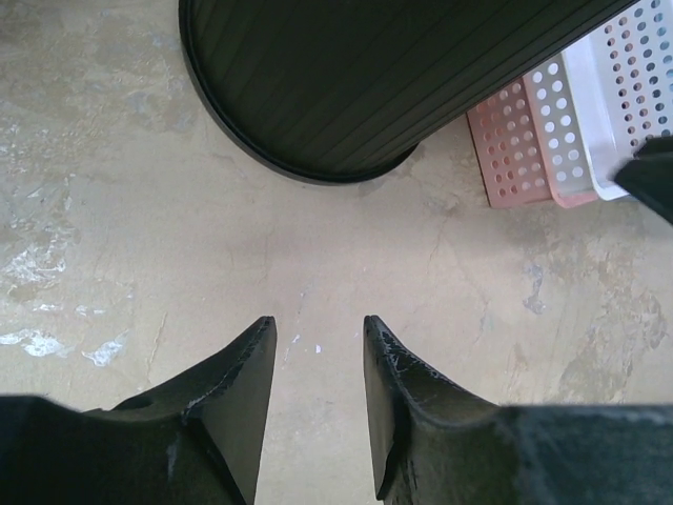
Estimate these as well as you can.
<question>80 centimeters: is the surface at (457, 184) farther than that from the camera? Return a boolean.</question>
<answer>False</answer>
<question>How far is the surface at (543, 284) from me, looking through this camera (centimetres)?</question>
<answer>Estimated at 47.6 centimeters.</answer>
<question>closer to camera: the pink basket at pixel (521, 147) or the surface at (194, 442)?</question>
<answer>Closer: the surface at (194, 442)</answer>
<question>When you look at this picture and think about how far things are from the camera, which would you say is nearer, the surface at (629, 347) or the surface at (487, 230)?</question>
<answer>It looks like the surface at (487, 230) is nearer.</answer>
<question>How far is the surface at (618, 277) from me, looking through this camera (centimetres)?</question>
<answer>Roughly 54.5 centimeters from the viewpoint.</answer>
